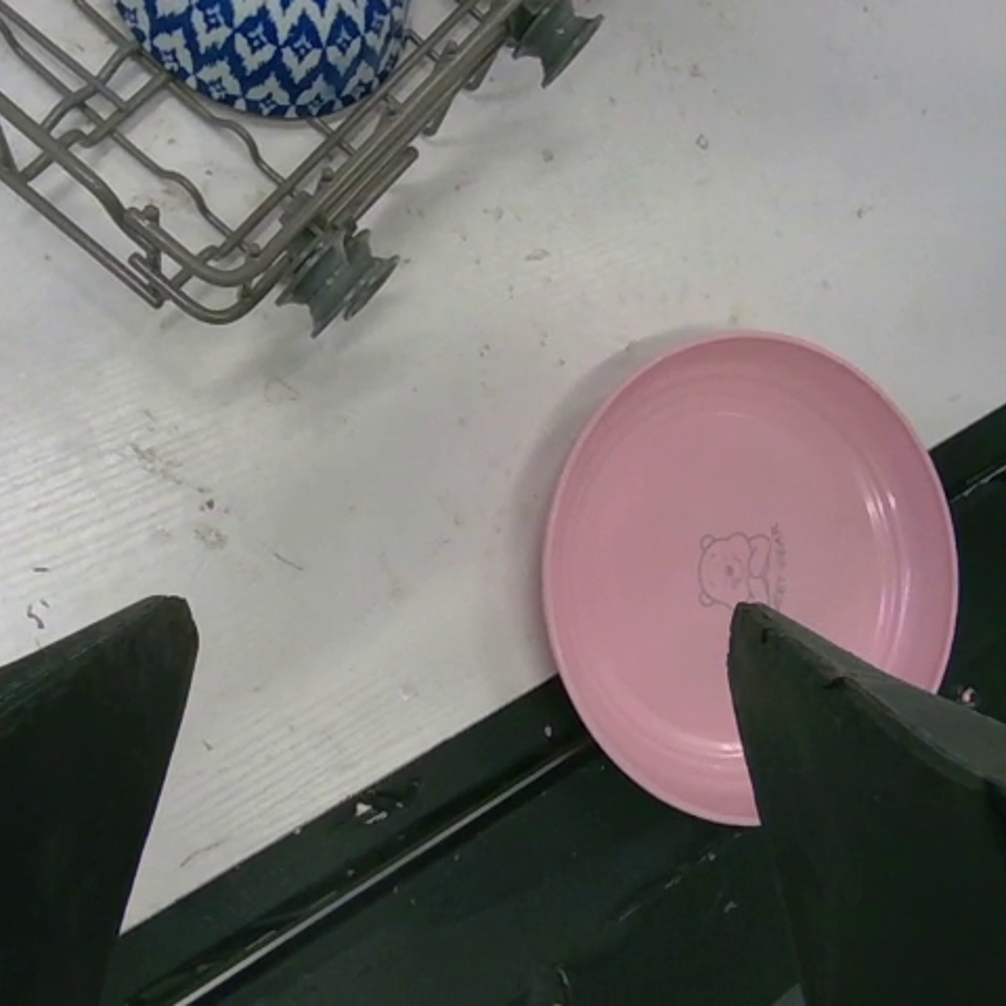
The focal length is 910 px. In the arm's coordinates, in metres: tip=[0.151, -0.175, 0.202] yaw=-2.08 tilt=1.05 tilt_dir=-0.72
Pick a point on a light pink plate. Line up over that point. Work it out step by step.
Light pink plate: pixel (751, 491)
Where the gripper would land: (294, 622)
Error right in the image ≈ 0.192 m
Error up in the image ≈ 0.059 m
Image right, in the arm's axes = (cos(yaw), sin(yaw)) = (cos(-2.08), sin(-2.08)) = (-0.487, -0.873)
Image up, in the arm's axes = (-sin(yaw), cos(yaw)) = (0.873, -0.487)
Move = error right × image right + error up × image up = 0.192 × (-0.487, -0.873) + 0.059 × (0.873, -0.487) = (-0.042, -0.196) m
Target = tip + move = (0.151, -0.175) + (-0.042, -0.196) = (0.109, -0.371) m
Distance to move = √((-0.042)² + (-0.196)²) = 0.200 m
Lined up before the move (within 0.02 m)? 0.200 ≥ 0.02, so no
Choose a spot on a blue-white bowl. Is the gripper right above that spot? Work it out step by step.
Blue-white bowl: pixel (281, 57)
Where the gripper would land: (294, 622)
Error right in the image ≈ -0.018 m
Error up in the image ≈ 0.194 m
Image right, in the arm's axes = (cos(yaw), sin(yaw)) = (cos(-2.08), sin(-2.08)) = (-0.487, -0.873)
Image up, in the arm's axes = (-sin(yaw), cos(yaw)) = (0.873, -0.487)
Move = error right × image right + error up × image up = -0.018 × (-0.487, -0.873) + 0.194 × (0.873, -0.487) = (0.178, -0.079) m
Target = tip + move = (0.151, -0.175) + (0.178, -0.079) = (0.329, -0.254) m
Distance to move = √(0.178² + (-0.079)²) = 0.195 m
Lined up (within 0.02 m)? 0.195 ≥ 0.02, so no
